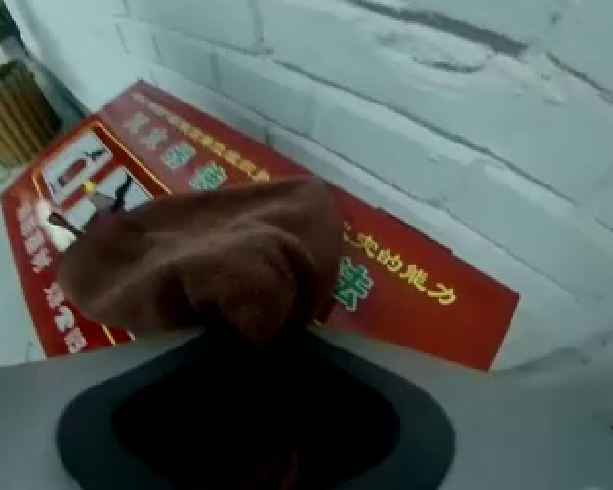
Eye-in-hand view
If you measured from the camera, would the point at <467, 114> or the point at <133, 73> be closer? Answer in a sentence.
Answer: The nearer one is the point at <467, 114>.
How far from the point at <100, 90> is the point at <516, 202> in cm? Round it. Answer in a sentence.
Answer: It comes to 87 cm.
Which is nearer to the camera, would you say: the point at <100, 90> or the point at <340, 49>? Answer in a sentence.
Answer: The point at <340, 49> is closer.
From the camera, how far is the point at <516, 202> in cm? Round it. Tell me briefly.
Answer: Close to 16 cm.
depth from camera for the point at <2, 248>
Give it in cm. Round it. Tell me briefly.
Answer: Depth: 76 cm.
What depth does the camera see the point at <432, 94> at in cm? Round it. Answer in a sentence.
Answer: It's 14 cm away.
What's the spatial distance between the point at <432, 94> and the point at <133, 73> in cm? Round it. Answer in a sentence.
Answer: I'd say 46 cm.
